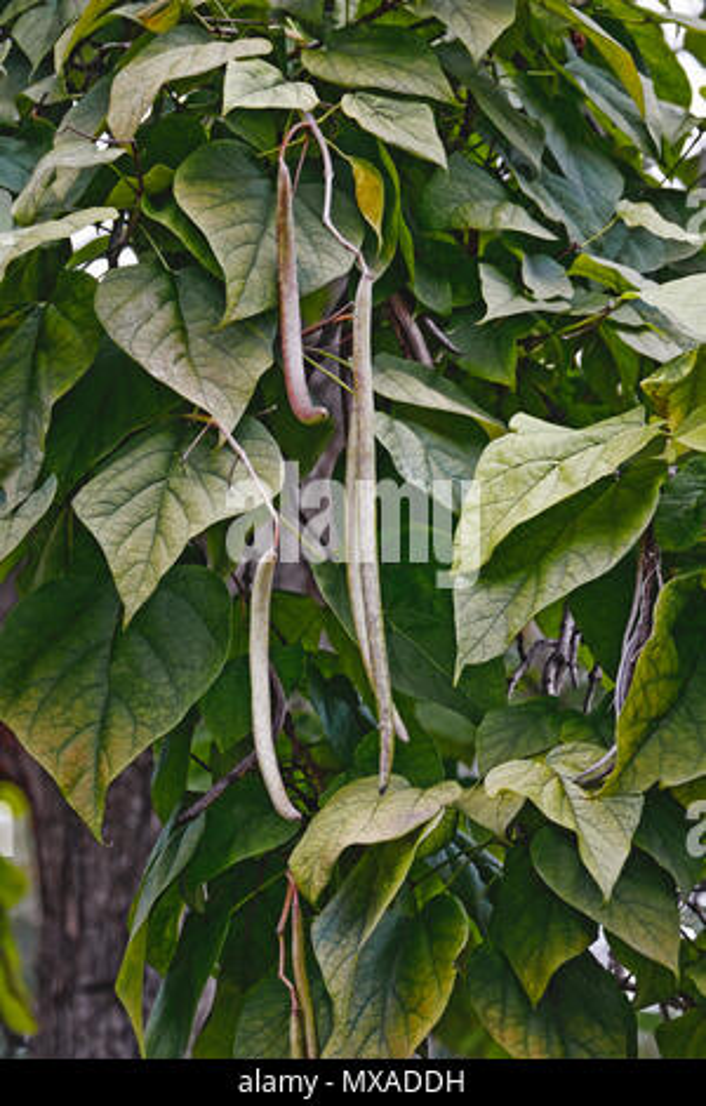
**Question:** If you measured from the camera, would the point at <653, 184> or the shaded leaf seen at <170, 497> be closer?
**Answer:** the shaded leaf seen at <170, 497>

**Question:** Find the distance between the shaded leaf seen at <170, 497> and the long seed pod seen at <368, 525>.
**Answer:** 0.14 meters

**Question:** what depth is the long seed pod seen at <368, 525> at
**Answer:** 1.27 meters

